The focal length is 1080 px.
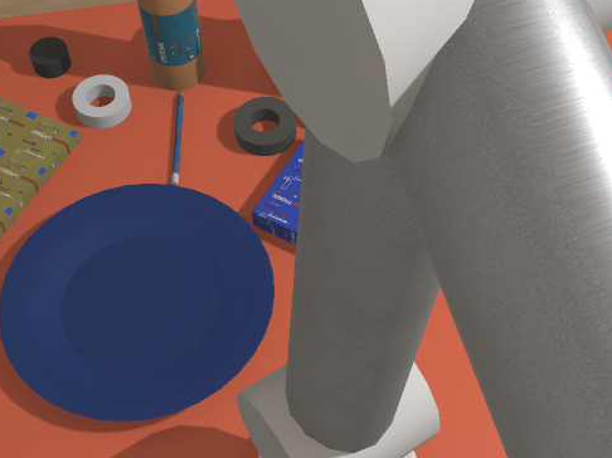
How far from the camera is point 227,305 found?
1030 mm

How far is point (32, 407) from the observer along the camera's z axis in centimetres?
98.3

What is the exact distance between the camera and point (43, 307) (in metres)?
1.03

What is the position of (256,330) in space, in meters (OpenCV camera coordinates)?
(-0.046, 0.094, 1.003)

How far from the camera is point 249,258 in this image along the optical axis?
1049 mm

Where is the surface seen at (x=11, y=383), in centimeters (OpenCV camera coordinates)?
(-26.9, 14.1, 99.7)

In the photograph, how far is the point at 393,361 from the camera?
0.62 meters

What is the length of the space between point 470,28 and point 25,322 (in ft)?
2.54

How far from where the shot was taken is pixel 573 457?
0.30 meters

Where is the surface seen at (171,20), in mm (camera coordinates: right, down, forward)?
(-137, -213, 1104)

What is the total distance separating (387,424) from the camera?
2.463ft

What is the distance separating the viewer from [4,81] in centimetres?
120.6

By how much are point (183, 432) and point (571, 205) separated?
710 millimetres

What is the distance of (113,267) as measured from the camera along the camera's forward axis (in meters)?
1.06

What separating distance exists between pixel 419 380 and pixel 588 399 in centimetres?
48.4
